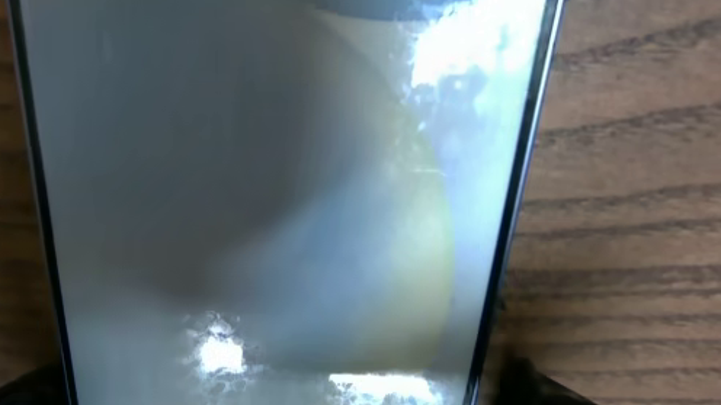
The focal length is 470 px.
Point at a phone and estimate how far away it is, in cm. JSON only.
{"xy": [262, 179], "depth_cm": 7.1}
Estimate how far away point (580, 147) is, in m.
0.078
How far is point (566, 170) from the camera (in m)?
0.080
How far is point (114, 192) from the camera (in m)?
0.072
